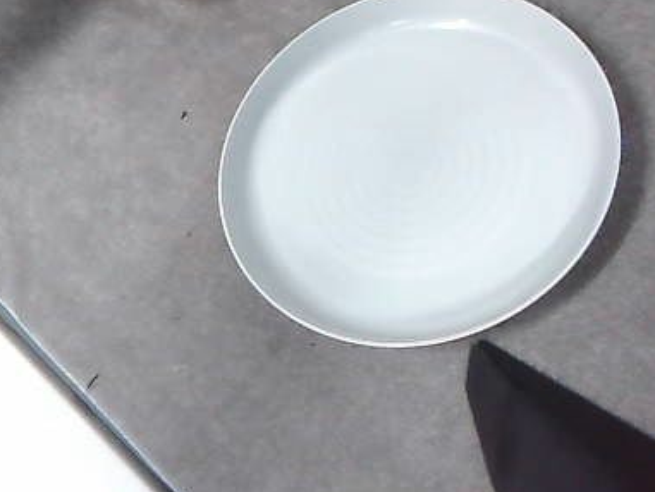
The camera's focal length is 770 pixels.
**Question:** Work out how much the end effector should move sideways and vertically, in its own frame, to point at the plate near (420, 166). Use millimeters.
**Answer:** 94 mm to the right, 55 mm down.

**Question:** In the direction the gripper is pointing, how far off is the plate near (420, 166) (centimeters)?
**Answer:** 24.3 cm.

